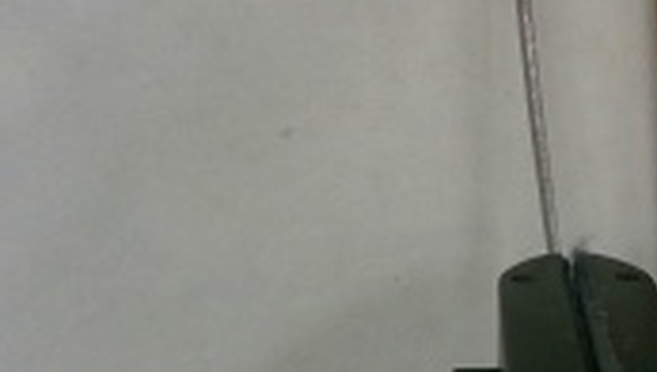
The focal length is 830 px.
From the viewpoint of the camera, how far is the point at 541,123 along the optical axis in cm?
12.5

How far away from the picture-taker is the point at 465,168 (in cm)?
12.5

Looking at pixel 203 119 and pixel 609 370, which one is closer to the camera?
pixel 609 370

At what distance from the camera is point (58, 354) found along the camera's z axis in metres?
0.125

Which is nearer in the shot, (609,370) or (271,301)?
(609,370)

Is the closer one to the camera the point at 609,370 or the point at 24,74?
the point at 609,370

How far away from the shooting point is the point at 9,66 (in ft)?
0.451

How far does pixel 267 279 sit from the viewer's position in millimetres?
124

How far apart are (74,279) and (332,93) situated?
46 millimetres

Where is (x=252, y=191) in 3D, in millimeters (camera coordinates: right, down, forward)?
(-11, 1, 128)

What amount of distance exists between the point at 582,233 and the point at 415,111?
0.032m

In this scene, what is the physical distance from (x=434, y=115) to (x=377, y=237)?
0.069 feet

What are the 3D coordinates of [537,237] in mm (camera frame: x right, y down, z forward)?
(31, 8, 121)

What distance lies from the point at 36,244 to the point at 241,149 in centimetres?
3.2

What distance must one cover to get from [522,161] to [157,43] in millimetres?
58

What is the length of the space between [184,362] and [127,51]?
48 mm

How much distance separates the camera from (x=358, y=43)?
133 millimetres

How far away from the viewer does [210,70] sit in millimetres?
134

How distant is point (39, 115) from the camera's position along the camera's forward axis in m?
0.135

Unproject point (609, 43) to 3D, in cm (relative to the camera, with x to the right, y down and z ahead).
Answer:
(4.5, -2.3, 12.8)

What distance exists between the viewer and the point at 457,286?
12.1 centimetres
